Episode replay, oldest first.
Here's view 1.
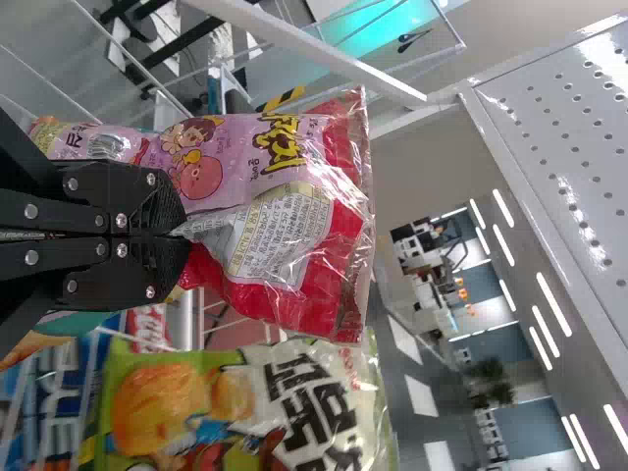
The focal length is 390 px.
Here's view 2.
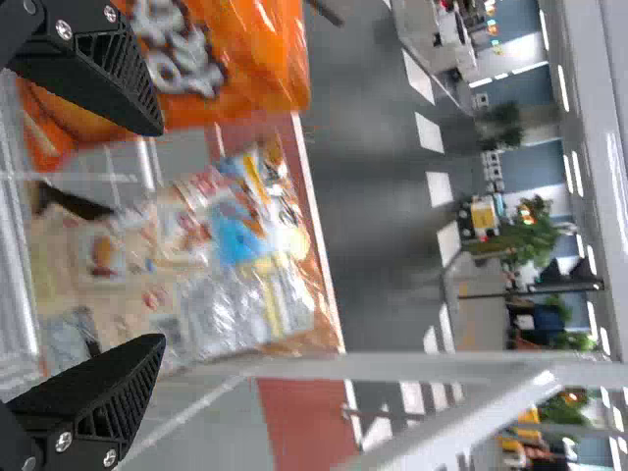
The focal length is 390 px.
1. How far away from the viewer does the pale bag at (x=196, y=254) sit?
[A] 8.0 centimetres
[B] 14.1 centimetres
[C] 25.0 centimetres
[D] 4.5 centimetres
C
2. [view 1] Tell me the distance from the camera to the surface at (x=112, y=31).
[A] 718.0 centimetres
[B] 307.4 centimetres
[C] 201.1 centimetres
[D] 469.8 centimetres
C
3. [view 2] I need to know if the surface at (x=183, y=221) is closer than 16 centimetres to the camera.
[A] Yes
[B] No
B
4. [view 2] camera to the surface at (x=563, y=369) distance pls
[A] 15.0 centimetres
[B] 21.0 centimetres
B
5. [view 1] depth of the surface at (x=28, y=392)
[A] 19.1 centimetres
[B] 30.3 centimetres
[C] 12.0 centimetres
B
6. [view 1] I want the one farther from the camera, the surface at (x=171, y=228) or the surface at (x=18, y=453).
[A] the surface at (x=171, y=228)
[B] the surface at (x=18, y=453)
B
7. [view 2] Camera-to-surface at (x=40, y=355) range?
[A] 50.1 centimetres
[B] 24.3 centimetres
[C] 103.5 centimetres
B
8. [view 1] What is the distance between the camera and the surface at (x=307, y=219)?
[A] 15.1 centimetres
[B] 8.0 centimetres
A
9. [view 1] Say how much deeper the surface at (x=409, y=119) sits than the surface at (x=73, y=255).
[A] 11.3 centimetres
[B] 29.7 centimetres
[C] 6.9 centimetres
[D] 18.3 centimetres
B
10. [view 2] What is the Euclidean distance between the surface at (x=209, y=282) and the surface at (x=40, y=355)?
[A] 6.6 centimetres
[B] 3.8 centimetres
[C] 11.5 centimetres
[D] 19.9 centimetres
C
